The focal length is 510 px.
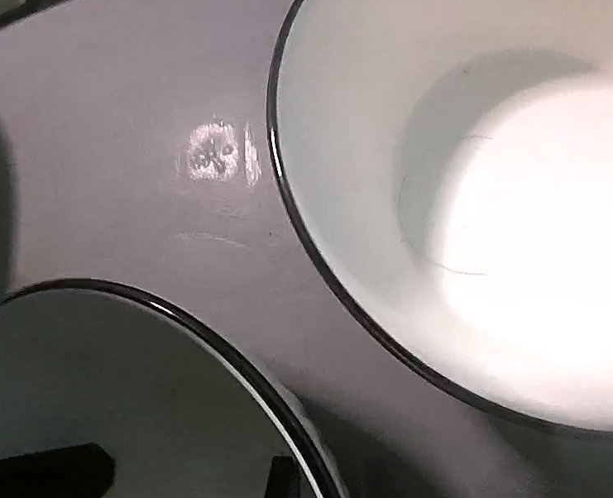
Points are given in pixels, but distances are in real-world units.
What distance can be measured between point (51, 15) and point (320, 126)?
17.9 centimetres

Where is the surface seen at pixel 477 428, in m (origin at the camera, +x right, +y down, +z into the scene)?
(0.045, 0.046, 0.122)

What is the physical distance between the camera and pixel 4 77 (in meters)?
0.198

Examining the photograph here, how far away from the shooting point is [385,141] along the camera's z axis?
0.120 metres

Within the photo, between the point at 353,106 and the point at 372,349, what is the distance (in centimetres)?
6.4

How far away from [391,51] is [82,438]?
129mm

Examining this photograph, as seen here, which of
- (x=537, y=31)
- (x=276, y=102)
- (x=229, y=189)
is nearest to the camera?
(x=276, y=102)

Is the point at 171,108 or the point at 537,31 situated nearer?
the point at 537,31

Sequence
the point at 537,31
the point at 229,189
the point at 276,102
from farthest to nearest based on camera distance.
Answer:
the point at 229,189, the point at 537,31, the point at 276,102

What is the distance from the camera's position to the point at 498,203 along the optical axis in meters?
0.126

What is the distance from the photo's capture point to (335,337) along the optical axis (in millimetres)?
137

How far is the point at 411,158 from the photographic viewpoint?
0.412 ft

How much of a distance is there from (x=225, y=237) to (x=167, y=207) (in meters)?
0.024

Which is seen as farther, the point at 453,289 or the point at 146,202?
the point at 146,202

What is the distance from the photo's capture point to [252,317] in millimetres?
144

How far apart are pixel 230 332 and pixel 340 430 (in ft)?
0.138

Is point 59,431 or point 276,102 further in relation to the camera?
point 59,431

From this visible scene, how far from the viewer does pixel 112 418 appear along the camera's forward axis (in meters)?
0.126

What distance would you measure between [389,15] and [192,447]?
0.120m

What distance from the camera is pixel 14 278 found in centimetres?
17.1

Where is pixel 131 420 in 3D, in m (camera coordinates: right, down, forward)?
(-0.048, 0.045, 0.127)

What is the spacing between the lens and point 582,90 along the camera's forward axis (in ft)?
0.401

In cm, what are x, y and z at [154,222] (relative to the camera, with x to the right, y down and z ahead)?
(-4.8, -1.0, 15.9)
